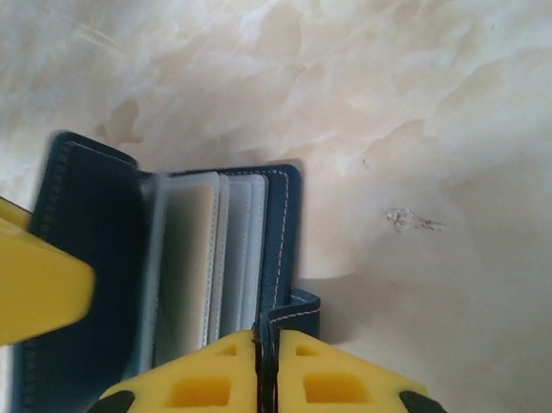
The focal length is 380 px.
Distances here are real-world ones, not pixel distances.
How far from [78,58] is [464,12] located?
0.728ft

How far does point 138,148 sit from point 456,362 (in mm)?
165

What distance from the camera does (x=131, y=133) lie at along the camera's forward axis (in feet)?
0.639

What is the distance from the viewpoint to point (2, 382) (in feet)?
0.806

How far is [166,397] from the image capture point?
0.207 feet

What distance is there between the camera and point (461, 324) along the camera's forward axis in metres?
0.102

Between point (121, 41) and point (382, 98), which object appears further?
point (121, 41)

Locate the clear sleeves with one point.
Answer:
(191, 263)

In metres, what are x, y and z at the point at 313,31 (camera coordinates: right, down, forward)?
(0.014, -0.065, 0.139)

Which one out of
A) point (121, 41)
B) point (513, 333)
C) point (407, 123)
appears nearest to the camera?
point (513, 333)

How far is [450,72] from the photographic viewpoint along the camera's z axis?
111 millimetres

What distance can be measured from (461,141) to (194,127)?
0.110m

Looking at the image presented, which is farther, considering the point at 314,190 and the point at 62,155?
the point at 314,190

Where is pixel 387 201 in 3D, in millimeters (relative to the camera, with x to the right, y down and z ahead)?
(34, -1, 117)

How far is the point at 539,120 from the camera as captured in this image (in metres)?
0.098

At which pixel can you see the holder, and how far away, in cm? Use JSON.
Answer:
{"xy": [86, 224], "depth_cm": 12.0}

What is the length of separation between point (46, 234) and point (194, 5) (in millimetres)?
129

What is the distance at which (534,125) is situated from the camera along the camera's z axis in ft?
0.323

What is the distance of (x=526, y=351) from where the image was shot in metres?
0.094
